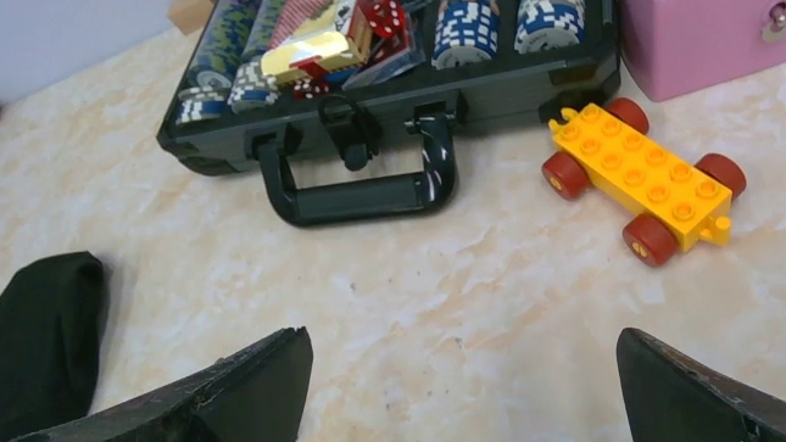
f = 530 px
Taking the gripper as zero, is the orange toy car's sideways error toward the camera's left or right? right
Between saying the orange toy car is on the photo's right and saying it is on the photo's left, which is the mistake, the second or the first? the second
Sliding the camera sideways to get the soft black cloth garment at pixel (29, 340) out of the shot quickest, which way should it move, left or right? right
